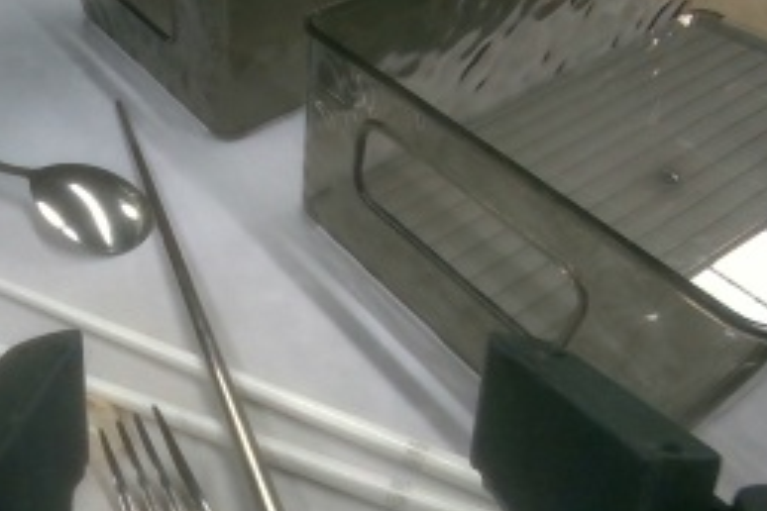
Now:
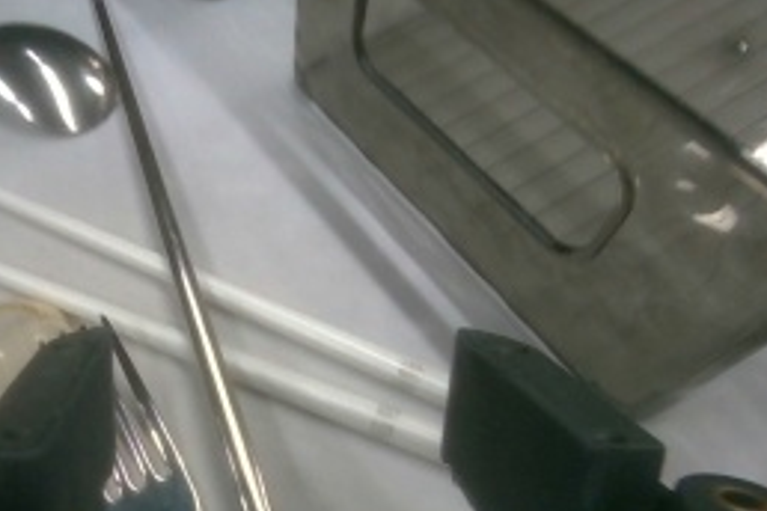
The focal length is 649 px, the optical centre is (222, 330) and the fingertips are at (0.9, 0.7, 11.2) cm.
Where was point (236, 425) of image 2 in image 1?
[268, 496]
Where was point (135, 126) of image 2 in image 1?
[169, 245]
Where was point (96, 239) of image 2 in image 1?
[139, 342]
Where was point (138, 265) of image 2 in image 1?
[177, 364]
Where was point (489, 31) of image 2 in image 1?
[459, 171]
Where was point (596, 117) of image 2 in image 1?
[551, 238]
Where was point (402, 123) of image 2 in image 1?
[397, 241]
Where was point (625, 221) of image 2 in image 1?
[583, 320]
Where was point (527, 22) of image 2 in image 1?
[489, 165]
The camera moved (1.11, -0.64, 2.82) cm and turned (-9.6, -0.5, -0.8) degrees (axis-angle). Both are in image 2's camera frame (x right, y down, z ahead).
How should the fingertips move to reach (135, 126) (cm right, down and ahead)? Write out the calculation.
Match in image 1: (169, 245)
Lens distortion: small
With the camera's turn undone = (169, 245) rotated by (9.6, 0.5, 0.8) degrees = (175, 130)
Shift in x = 175 − 135 = 40 px
Pixels from centre = 175 − 222 = -47 px
Depth = (focal length × move right − pixels from centre × move ahead) / shift = (649 × 1.11 − (-47) × 2.82) / 40 = (720.39 − (-132.54)) / 40 = 852.93 / 40 = 21.3 cm
Right of the camera = (x − centre x) × depth / focal length = (135 − 222) × 21.3 / 649 = -2.9 cm
Down from the camera = (y − centre y) × depth / focal length = (126 − 330) × 21.3 / 649 = -6.7 cm
Offset = (right, down, depth) − fingertips = (-2.9, -6.7, 21.3) − (0.9, 0.7, 11.2) = (-3.8, -7.4, 10.1) cm
Would the fingertips close on that exact spot? no
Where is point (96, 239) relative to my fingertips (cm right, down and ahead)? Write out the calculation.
Match in image 1: (139, 342)
Lens distortion: small
With the camera's turn undone = (139, 342) rotated by (9.6, 0.5, 0.8) degrees = (144, 231)
Shift in x = 144 − 96 = 48 px
Pixels from centre = 144 − 222 = -78 px
Depth = (focal length × move right − pixels from centre × move ahead) / shift = (649 × 1.11 − (-78) × 2.82) / 48 = (720.39 − (-219.96)) / 48 = 940.35 / 48 = 19.6 cm
Right of the camera = (x − centre x) × depth / focal length = (96 − 222) × 19.6 / 649 = -3.8 cm
Down from the camera = (y − centre y) × depth / focal length = (239 − 330) × 19.6 / 649 = -2.7 cm
Offset = (right, down, depth) − fingertips = (-3.8, -2.7, 19.6) − (0.9, 0.7, 11.2) = (-4.7, -3.4, 8.4) cm
Would the fingertips close on that exact spot? no
